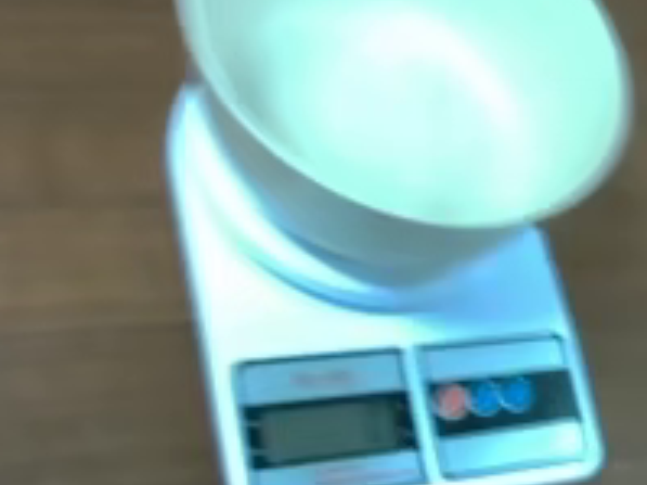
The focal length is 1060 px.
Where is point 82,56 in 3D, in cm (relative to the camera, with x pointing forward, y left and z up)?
(48.1, 9.6, 7.5)

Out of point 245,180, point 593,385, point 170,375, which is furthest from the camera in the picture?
point 593,385

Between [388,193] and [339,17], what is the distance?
76 mm

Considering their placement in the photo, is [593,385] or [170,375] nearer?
[170,375]

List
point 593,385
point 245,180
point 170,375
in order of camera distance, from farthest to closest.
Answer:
point 593,385
point 170,375
point 245,180

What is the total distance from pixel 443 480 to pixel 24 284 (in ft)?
0.562

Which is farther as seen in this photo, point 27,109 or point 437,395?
point 27,109

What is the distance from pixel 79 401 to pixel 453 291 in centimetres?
14.7

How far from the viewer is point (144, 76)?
0.483 meters

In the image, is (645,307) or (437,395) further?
(645,307)

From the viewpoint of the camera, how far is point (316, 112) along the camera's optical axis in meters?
0.447

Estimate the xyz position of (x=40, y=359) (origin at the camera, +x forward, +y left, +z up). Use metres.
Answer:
(0.408, 0.099, -0.044)

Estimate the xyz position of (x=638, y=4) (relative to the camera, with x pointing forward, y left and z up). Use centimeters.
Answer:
(59.0, -17.7, 13.4)

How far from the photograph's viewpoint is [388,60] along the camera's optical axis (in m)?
0.462

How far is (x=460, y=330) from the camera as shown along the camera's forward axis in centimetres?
42.6

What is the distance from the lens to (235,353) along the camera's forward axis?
40.0cm

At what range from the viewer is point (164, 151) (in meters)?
0.466

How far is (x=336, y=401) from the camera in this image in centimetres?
40.1

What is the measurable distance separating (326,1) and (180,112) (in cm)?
7.4

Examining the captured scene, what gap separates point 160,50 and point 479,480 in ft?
0.760

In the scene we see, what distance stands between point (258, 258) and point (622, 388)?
172mm

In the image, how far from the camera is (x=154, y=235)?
44.5cm

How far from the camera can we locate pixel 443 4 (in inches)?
18.13
